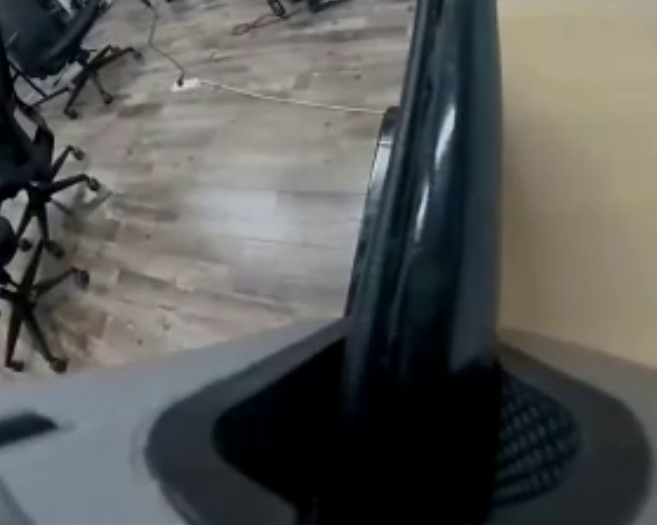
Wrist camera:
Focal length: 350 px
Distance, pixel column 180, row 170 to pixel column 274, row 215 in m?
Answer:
Roughly 0.60m.
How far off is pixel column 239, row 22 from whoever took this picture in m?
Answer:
Roughly 1.87m.
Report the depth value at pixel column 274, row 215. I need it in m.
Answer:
Roughly 1.32m.
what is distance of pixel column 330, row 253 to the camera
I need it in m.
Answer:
Roughly 1.19m.
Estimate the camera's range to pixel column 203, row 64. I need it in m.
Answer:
Roughly 1.84m.
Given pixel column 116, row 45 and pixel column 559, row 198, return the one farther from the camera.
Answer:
Pixel column 116, row 45.
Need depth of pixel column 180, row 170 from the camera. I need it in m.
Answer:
Roughly 1.59m.
